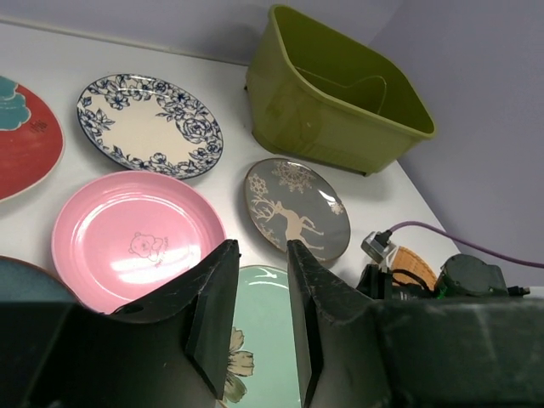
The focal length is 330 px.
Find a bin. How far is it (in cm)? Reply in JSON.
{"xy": [331, 102], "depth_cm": 52.2}
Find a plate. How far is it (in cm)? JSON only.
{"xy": [140, 119], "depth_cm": 51.3}
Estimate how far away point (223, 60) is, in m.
0.742
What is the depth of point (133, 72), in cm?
57.4
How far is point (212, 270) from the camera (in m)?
0.103
